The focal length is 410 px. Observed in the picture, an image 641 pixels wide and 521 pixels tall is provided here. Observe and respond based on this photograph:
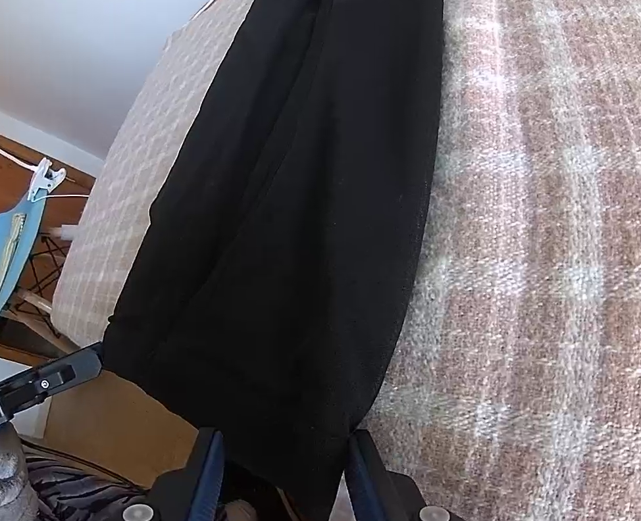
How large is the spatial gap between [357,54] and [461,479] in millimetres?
172

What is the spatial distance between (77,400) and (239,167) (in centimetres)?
152.3

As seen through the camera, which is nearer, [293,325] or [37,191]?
[293,325]

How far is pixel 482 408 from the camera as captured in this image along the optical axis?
0.319 ft

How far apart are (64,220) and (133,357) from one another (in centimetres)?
153.4

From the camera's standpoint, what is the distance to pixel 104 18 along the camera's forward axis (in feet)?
2.639

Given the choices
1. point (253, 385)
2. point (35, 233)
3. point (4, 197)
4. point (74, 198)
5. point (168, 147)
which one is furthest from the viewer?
point (74, 198)

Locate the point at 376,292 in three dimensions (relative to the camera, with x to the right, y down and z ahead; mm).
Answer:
(17, 9, 122)

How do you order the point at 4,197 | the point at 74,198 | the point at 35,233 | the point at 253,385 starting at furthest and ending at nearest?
1. the point at 74,198
2. the point at 4,197
3. the point at 35,233
4. the point at 253,385

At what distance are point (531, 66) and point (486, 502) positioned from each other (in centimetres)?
14.9

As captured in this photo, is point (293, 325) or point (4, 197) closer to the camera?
point (293, 325)

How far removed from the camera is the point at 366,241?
130 millimetres

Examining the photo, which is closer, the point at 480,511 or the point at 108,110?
the point at 480,511

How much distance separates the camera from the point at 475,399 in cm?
9.9

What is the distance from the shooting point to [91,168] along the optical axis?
5.396 ft

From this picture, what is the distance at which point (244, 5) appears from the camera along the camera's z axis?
0.406 meters

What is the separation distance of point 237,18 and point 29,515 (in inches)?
20.66

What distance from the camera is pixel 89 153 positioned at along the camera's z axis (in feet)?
5.310

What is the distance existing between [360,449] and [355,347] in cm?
3.1

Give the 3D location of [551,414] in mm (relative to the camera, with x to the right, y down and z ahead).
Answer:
(59, 35, 85)

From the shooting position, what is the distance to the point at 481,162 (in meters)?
0.128

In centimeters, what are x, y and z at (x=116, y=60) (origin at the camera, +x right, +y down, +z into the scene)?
(-56.3, -61.5, 97.5)

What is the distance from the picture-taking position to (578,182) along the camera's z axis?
0.103 meters
